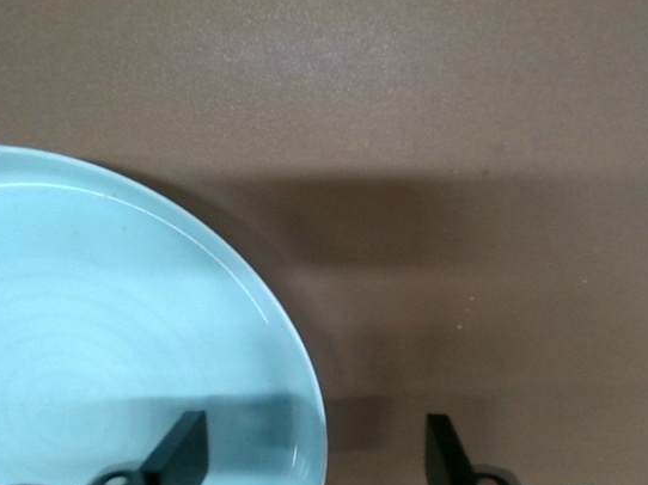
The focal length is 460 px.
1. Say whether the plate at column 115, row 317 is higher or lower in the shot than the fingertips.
higher
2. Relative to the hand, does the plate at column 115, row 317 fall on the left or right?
left
